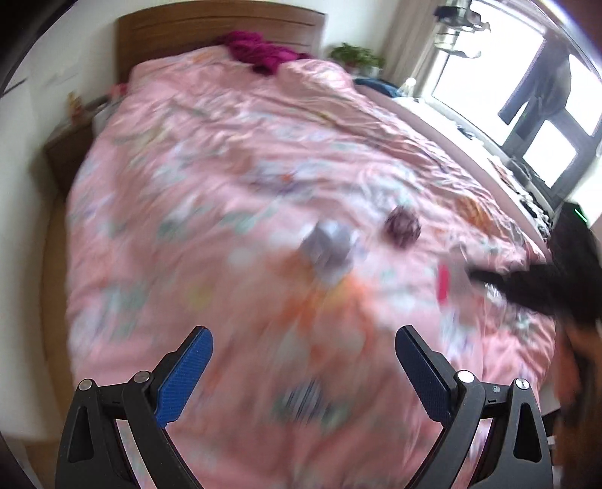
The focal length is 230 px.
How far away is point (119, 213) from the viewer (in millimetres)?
359

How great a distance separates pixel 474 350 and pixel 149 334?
486 millimetres

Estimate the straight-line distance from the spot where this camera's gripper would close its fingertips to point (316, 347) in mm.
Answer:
100

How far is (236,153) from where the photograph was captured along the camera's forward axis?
454 mm

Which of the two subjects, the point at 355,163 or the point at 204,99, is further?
the point at 204,99

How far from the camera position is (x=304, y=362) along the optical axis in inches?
8.39

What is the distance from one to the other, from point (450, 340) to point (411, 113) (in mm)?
1370

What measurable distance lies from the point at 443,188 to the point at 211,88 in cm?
100.0

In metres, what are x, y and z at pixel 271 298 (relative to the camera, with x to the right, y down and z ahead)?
(-0.033, 0.039, 0.239)

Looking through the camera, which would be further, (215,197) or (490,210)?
(490,210)

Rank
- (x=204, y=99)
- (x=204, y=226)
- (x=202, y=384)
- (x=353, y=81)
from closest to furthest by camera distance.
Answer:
(x=202, y=384)
(x=204, y=226)
(x=204, y=99)
(x=353, y=81)

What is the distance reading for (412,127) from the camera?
3.651 ft

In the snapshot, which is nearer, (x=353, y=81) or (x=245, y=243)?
(x=245, y=243)

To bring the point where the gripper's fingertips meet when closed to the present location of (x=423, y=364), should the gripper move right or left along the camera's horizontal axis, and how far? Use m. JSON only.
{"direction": "right", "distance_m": 0.050}

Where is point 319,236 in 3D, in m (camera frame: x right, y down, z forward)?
(0.018, -0.028, 0.254)

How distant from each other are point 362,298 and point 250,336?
12.7 centimetres

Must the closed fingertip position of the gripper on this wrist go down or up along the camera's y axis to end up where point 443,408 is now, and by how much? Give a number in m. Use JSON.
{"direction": "down", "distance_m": 0.017}

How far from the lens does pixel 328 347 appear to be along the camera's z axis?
21.6 centimetres

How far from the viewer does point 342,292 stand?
0.805 feet

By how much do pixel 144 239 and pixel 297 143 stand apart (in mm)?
418

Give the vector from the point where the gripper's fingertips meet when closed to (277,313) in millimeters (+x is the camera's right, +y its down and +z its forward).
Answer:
(-26, 18, 101)

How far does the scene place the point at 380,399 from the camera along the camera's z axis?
198mm

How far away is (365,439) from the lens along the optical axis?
0.610ft

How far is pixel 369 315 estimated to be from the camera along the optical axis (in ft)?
0.77

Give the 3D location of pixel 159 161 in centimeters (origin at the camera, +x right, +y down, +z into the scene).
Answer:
(-32.2, -22.5, 41.0)

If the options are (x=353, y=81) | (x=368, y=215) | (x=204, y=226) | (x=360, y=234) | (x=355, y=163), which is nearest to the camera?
(x=204, y=226)

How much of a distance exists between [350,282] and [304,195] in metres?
0.20
